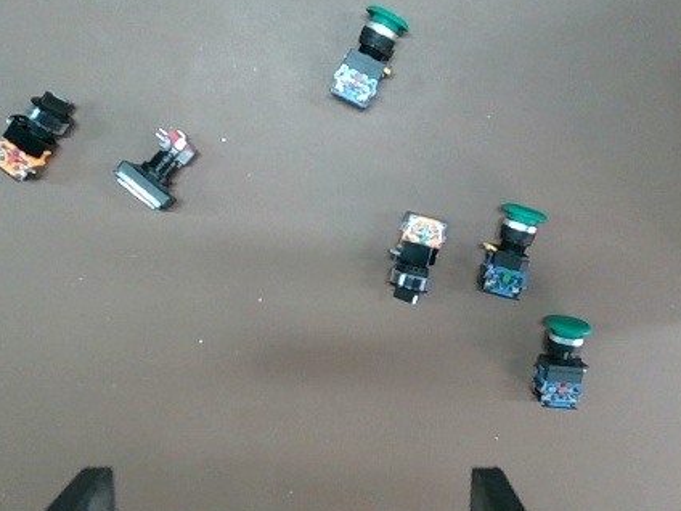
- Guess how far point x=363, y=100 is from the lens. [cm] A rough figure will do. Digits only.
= 51
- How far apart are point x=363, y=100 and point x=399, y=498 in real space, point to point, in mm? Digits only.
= 370
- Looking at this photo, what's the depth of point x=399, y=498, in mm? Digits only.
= 592
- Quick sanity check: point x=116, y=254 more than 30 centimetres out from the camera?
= yes
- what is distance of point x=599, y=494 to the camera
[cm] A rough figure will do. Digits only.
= 59
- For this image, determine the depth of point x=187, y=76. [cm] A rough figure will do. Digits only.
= 53
